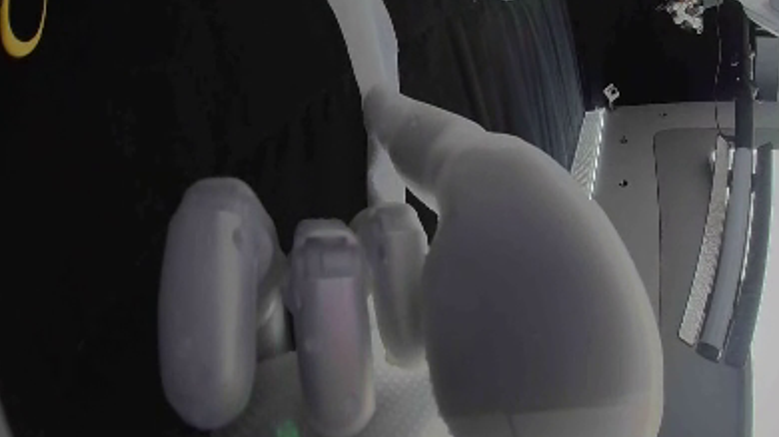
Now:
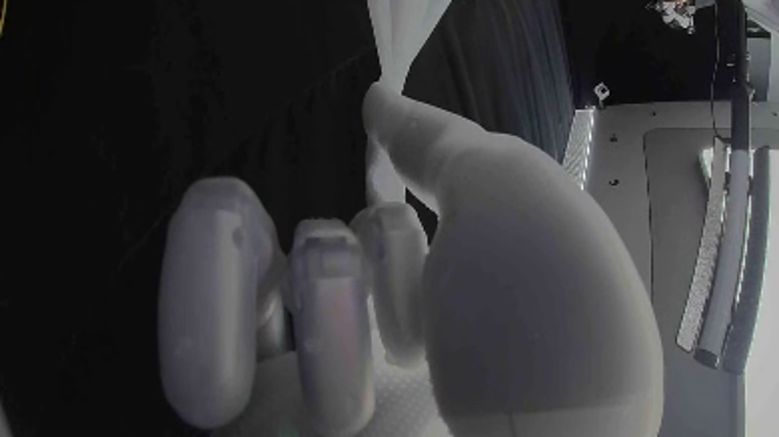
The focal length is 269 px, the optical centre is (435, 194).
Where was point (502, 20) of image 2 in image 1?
[510, 24]
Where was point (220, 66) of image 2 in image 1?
[240, 72]
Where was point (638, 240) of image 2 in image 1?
[647, 241]
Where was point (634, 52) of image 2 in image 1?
[643, 53]
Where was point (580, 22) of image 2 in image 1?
[589, 24]
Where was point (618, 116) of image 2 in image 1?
[628, 117]
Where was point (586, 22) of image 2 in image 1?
[594, 24]
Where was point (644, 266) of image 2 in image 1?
[653, 267]
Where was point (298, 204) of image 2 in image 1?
[313, 205]
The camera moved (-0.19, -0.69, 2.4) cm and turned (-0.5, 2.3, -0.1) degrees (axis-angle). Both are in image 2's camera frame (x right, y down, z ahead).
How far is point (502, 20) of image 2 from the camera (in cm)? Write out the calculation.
Same point in image 1: (510, 24)
Lens distortion: too large to triangulate
Depth by eye: about 124.8 cm
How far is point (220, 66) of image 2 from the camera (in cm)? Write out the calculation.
Same point in image 1: (240, 72)
Lens distortion: too large to triangulate
Depth by eye: about 37.6 cm
